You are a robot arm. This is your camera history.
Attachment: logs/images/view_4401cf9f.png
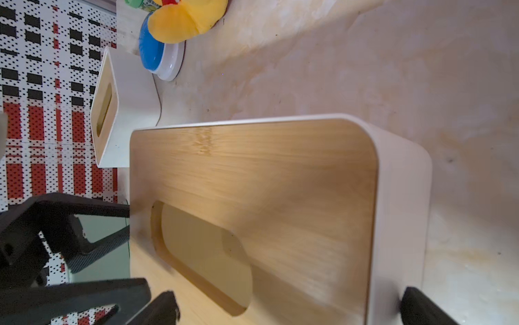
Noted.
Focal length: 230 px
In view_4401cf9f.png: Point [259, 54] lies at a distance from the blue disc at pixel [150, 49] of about 7.8 inches.
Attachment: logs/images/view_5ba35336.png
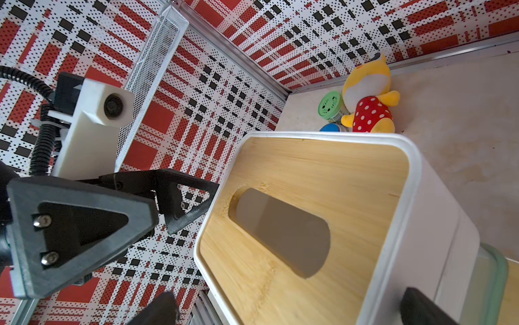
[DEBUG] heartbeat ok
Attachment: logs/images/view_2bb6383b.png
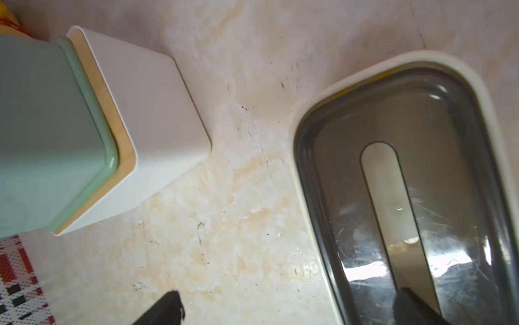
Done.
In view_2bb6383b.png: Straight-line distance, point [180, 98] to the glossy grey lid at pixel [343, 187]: 8.3 inches.
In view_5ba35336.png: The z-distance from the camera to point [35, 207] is 5.7 inches.
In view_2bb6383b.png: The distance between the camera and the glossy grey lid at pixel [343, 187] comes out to 6.0 inches.
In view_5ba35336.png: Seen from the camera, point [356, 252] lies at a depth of 3.9 inches.
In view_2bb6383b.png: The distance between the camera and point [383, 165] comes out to 5.5 inches.
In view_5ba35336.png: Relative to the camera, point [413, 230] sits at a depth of 3.6 inches.
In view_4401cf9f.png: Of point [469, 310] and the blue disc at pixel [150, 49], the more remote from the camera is the blue disc at pixel [150, 49].
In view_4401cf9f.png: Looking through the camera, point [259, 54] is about 9.3 inches away.
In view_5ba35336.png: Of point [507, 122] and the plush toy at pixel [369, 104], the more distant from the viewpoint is the plush toy at pixel [369, 104].
